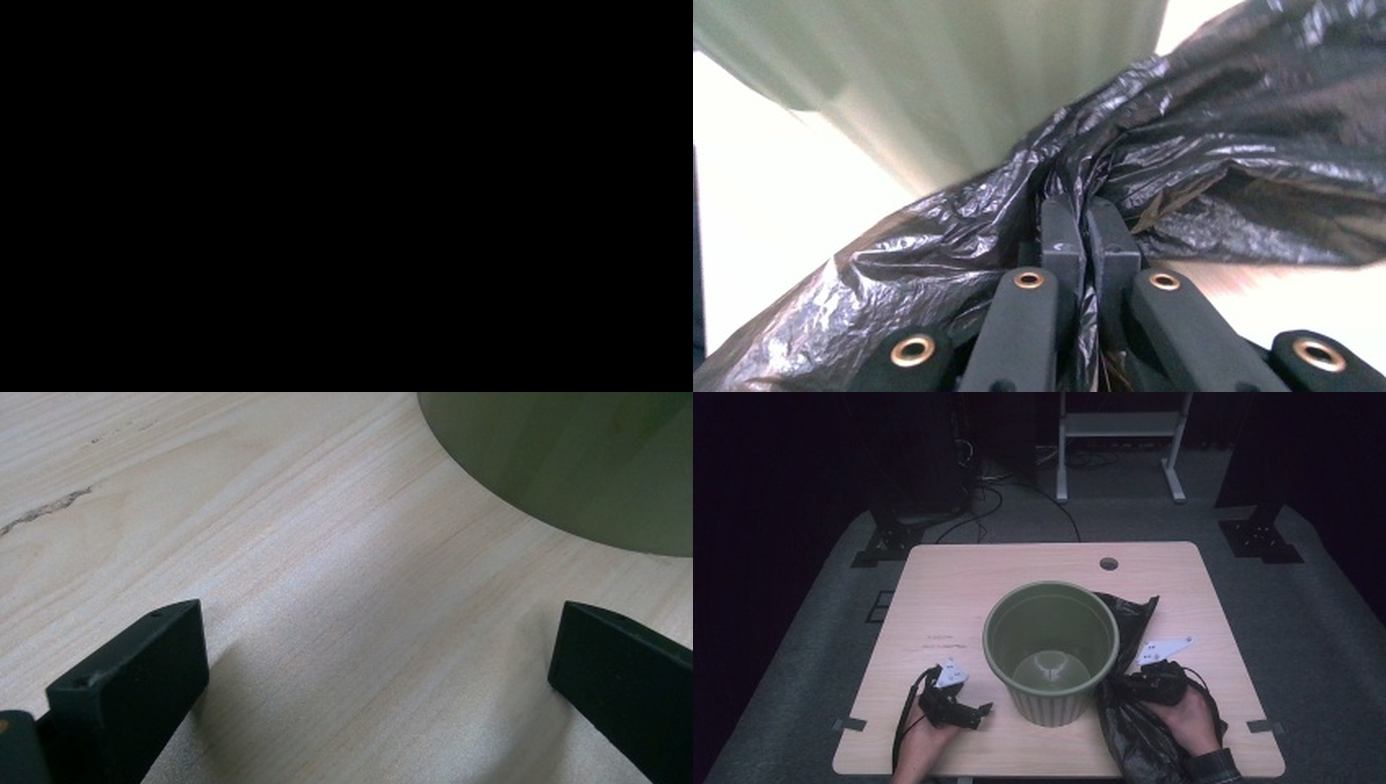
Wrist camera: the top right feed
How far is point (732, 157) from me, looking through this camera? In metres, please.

0.20m.

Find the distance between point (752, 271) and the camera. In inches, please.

7in.

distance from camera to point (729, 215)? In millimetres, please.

183mm.

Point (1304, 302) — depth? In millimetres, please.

124mm.

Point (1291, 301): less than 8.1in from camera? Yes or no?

Yes.

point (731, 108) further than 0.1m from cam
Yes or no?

Yes.

